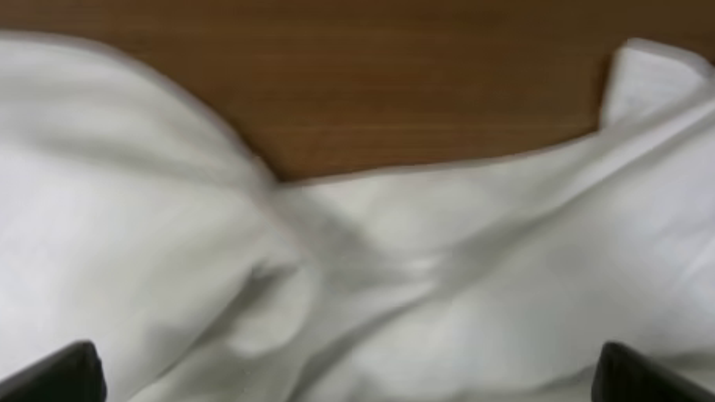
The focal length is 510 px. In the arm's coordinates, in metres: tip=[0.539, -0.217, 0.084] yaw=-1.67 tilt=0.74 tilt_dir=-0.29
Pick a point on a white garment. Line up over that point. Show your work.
White garment: pixel (337, 323)
Where the gripper would land: (304, 349)
Offset right in the image ≈ 0.012 m
Offset up in the image ≈ 0.009 m
Image right, in the arm's axes = (cos(yaw), sin(yaw)) = (cos(-1.67), sin(-1.67)) = (-0.099, -0.995)
Image up, in the arm's axes = (-sin(yaw), cos(yaw)) = (0.995, -0.099)
Move = offset right * image right + offset up * image up = 0.012 * (-0.099, -0.995) + 0.009 * (0.995, -0.099) = (0.008, -0.013) m
Goal = tip + move = (0.539, -0.217) + (0.008, -0.013) = (0.547, -0.230) m
Length of the move = sqrt(0.008^2 + (-0.013)^2) = 0.015 m
Lined up before moving (within 0.02 m)? 0.015 < 0.02, so yes
